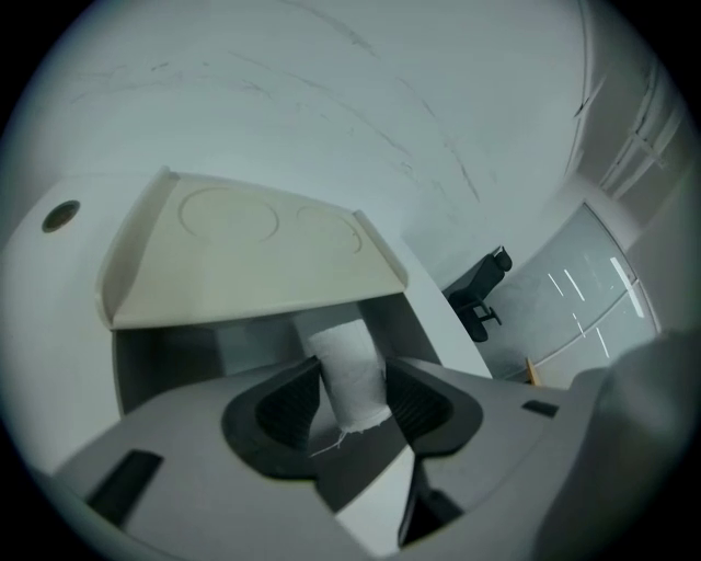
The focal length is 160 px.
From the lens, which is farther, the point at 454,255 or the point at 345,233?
the point at 454,255

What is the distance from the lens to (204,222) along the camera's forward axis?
0.273ft

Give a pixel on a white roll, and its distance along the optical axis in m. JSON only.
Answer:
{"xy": [348, 373], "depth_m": 0.086}

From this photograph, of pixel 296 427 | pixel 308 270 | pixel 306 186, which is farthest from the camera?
pixel 306 186

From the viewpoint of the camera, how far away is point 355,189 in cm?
33.2

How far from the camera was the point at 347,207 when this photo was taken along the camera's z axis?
14.42 inches

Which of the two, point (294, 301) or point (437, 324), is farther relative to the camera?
point (437, 324)

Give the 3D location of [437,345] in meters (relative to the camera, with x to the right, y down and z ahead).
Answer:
(0.152, 0.118, 0.264)

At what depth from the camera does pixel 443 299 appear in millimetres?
414

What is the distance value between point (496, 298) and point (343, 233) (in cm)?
217.0

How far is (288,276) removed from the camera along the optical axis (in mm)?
103

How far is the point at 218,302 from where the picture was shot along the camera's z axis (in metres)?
0.069

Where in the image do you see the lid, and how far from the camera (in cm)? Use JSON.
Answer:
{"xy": [241, 258], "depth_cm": 8.9}

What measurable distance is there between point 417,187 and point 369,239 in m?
0.313

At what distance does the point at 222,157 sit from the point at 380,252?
10.88 inches

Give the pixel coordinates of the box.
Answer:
(164,361)

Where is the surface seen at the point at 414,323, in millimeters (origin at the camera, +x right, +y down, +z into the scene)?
(68, 48, 171)

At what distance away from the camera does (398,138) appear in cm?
26.3

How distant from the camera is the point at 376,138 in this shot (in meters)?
0.252

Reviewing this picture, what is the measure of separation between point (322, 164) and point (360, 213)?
0.138 metres
